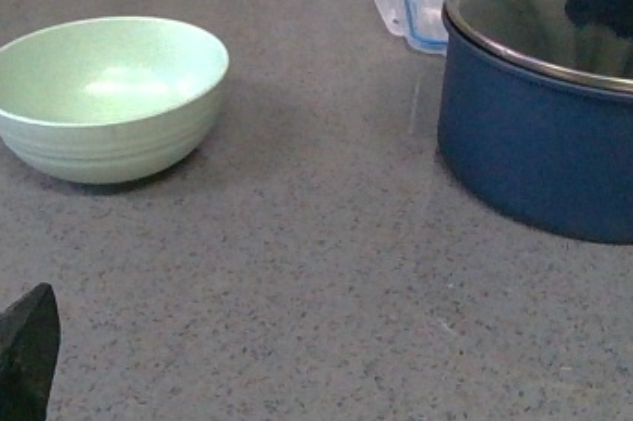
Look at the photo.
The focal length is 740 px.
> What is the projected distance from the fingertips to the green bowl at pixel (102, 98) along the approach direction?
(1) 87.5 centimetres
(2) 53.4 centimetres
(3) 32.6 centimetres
3
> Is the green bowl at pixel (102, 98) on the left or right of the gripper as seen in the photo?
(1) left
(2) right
1
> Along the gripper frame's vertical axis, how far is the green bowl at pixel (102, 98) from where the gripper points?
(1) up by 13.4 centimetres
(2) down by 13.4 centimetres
2
